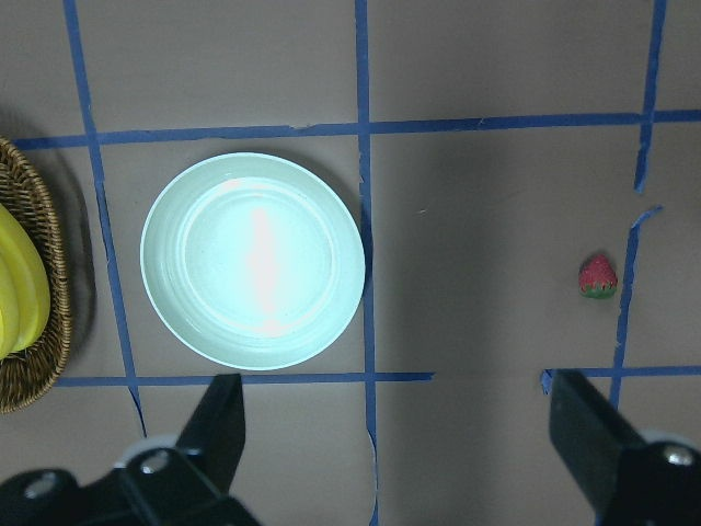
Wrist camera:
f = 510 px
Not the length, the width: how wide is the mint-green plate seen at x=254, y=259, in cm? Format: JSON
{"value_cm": 19.9}
